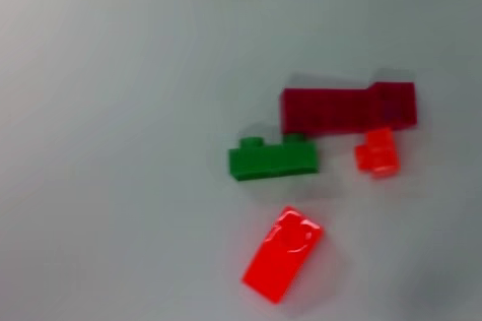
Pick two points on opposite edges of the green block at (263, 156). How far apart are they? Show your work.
Actual size ≈ 3.0 cm
Endpoints: (229, 160), (315, 152)
Size in the image = √((315 - 229)² + (160 - 152)²) = 86 px
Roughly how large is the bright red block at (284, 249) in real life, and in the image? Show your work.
Actual size ≈ 3.0 cm
Endpoints: (258, 291), (306, 217)
Size in the image = √((306 - 258)² + (291 - 217)²) = 88 px
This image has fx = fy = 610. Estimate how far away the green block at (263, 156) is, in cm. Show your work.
Depth = focal length · actual size / size in the image = 610 · 3.0 / 86 = 21.3 cm
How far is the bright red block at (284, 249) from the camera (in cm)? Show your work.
Depth = focal length · actual size / size in the image = 610 · 3.0 / 88 = 20.8 cm
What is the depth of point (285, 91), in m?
0.225
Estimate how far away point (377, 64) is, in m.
0.233
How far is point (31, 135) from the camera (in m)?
0.234
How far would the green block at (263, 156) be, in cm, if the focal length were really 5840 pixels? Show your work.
Depth = focal length · actual size / size in the image = 5840 · 3.0 / 86 = 203.7 cm
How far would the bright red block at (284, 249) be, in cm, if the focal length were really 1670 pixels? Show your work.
Depth = focal length · actual size / size in the image = 1670 · 3.0 / 88 = 56.9 cm
